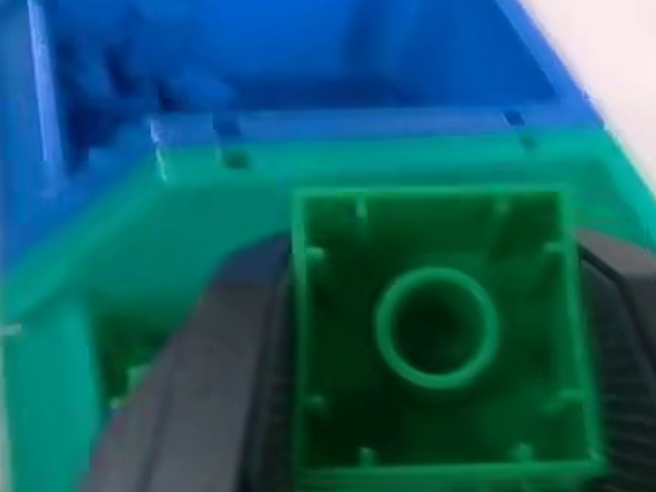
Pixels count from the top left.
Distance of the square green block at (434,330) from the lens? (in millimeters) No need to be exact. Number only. 88
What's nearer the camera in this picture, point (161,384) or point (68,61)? point (161,384)
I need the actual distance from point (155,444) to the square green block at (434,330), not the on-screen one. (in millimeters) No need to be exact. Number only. 37
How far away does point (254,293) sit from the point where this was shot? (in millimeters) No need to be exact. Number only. 76
